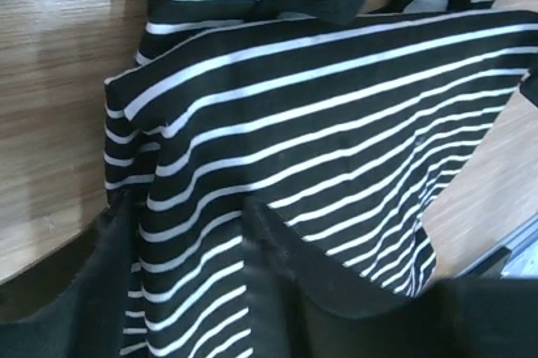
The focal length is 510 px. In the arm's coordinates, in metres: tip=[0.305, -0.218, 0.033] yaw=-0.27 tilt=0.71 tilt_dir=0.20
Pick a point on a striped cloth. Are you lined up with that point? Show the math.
Striped cloth: at (277, 99)
Spot straight below the gripper: (190, 198)
Gap right in the picture ~ 0.025 m
Gap up in the picture ~ 0.028 m
Picture right, in the arm's axes = (cos(yaw), sin(yaw)) = (cos(-0.27), sin(-0.27)) = (0.964, -0.267)
Picture up, in the arm's axes = (-sin(yaw), cos(yaw)) = (0.267, 0.964)
Move = gap right * picture right + gap up * picture up = 0.025 * (0.964, -0.267) + 0.028 * (0.267, 0.964) = (0.032, 0.020) m
Target = tip + move = (0.305, -0.218) + (0.032, 0.020) = (0.337, -0.198) m
Length of the move = sqrt(0.032**2 + 0.020**2) = 0.038 m
Lined up (within 0.02 m)? 0.038 >= 0.02, so no
